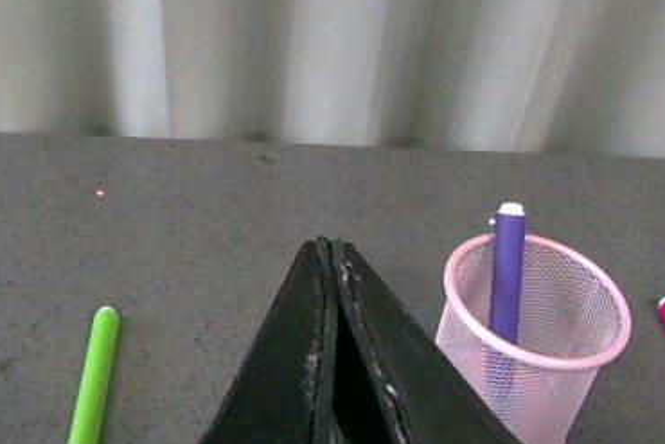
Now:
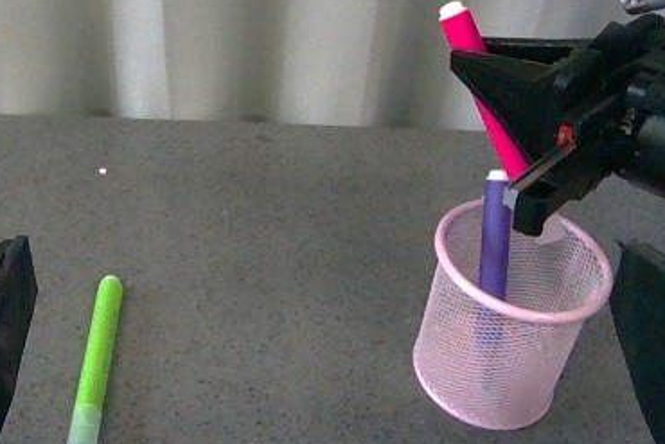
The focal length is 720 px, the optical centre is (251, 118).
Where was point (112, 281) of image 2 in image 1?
[108, 312]
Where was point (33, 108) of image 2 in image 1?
[29, 126]
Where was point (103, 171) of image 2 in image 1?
[100, 193]
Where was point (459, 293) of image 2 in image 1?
[469, 335]
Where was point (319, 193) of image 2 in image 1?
[322, 217]
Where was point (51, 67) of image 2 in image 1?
[48, 84]
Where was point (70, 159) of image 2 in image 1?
[67, 179]
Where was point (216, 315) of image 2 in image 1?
[215, 349]
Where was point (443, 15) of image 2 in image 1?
moved
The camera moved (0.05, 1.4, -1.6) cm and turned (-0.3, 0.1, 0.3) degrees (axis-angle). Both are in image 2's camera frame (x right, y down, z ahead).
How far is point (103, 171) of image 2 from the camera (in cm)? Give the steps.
In image 1: (100, 193)
Lens distortion: small
Without the rotation = (100, 193) rotated by (0.3, -0.1, -0.3) degrees = (99, 190)
Shift in y = 190 − 171 = 19 px
Pixels from centre = 190 − 118 = 72 px
Depth = (focal length × move down − pixels from centre × move ahead) ÷ shift = (720 × 1.4 − 72 × (-1.6)) ÷ 19 = (1008 − (-115.2)) ÷ 19 = 1123.2 ÷ 19 = 59.1 cm
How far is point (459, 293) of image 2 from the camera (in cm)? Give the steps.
In image 1: (469, 335)
Lens distortion: small
Without the rotation = (469, 335) rotated by (0.3, -0.1, -0.3) degrees = (468, 330)
Shift in y = 330 − 293 = 37 px
Pixels from centre = 330 − 118 = 212 px
Depth = (focal length × move down − pixels from centre × move ahead) ÷ shift = (720 × 1.4 − 212 × (-1.6)) ÷ 37 = (1008 − (-339.2)) ÷ 37 = 1347.2 ÷ 37 = 36.4 cm
